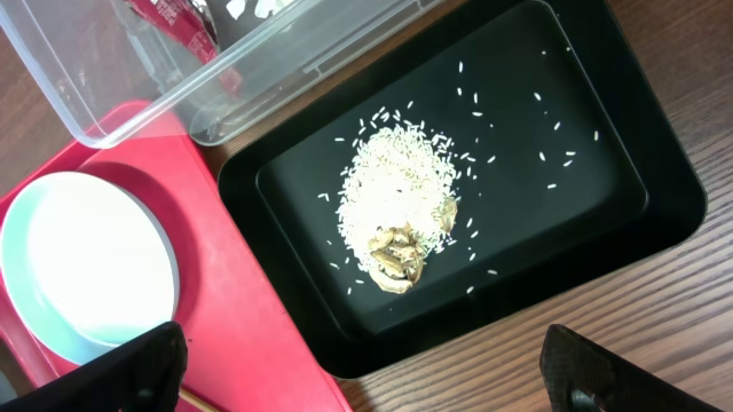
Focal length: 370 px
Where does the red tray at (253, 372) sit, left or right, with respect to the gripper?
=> Left.
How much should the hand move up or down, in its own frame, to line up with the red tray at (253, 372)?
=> Down 0.205 meters.
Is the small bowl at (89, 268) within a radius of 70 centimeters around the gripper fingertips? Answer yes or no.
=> Yes.
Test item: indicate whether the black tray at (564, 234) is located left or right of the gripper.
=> Right.
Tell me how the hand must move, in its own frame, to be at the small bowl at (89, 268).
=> Left 0.260 meters, then down 0.128 meters, then forward 0.218 meters.
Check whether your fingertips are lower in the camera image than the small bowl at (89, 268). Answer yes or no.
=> Yes.
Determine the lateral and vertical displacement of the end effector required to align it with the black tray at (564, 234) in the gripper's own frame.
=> Right 0.142 meters, then down 0.057 meters.
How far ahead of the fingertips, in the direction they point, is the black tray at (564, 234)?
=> 0.160 meters.
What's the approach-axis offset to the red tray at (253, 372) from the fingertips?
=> 0.169 meters.
